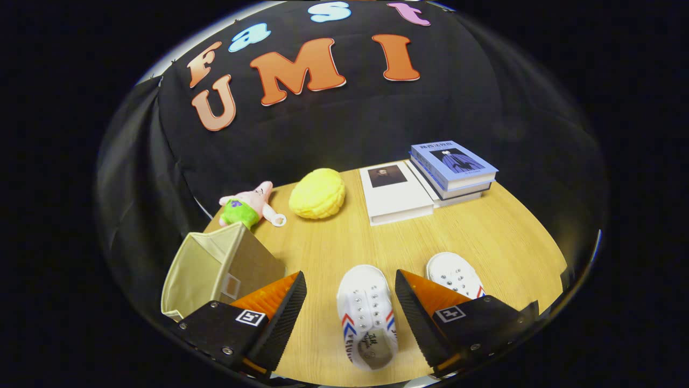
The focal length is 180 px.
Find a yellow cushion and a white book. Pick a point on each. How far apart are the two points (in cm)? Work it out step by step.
Yellow cushion: at (317, 192), depth ~ 45.3 cm
White book: at (396, 194), depth ~ 46.8 cm
Difference across the image ~ 20.9 cm
Depth difference = 46.8 - 45.3 = 1.5 cm
Distance = sqrt(difference across the image**2 + depth difference**2) = sqrt(20.9**2 + 1.5**2) = 21.0 cm
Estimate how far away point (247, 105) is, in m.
0.610
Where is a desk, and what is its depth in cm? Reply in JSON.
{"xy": [322, 253], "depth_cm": 39.5}
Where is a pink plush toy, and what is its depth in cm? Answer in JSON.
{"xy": [247, 205], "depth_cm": 49.8}
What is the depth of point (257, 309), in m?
0.075
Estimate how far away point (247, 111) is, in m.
0.628
